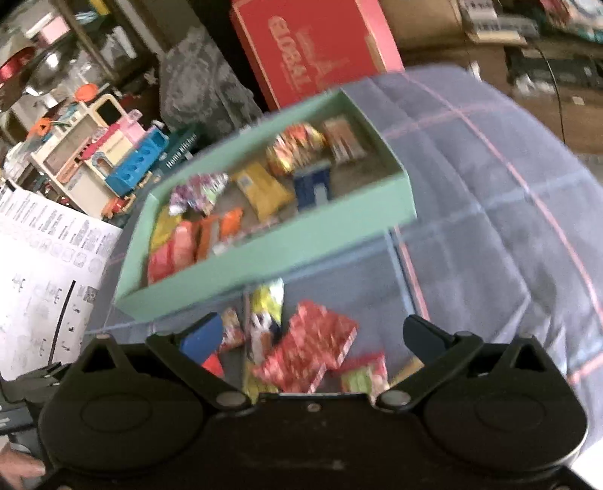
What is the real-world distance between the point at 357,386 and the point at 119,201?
37.26 inches

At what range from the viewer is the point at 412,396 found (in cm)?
5.5

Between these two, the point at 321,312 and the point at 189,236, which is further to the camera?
the point at 189,236

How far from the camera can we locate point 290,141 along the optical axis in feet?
1.13

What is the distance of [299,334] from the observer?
0.715 feet

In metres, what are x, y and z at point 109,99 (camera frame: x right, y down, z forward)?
(-0.795, -0.584, 0.764)

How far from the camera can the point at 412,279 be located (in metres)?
0.23

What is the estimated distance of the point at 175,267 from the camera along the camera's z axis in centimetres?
33.4

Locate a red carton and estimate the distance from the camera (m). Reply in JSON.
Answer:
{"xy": [312, 49], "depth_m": 0.517}

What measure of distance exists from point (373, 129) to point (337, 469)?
0.979 feet

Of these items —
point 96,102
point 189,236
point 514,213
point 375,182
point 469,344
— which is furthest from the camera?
point 96,102

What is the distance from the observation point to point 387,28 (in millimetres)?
464

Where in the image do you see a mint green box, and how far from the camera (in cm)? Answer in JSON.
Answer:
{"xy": [286, 245], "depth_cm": 26.0}

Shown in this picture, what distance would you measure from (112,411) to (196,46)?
1.25 metres

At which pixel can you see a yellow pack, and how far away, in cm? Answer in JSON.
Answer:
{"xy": [265, 301], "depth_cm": 24.8}

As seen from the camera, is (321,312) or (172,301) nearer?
(321,312)

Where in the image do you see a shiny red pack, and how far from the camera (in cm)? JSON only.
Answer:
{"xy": [309, 350], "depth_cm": 20.9}

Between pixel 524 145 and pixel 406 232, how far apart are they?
7.97 inches

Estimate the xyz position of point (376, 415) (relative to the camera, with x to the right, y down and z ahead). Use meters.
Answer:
(0.014, 0.035, 0.050)

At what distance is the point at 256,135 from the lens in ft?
1.34

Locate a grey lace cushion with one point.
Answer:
(203, 87)

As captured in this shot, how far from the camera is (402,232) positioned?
10.06 inches
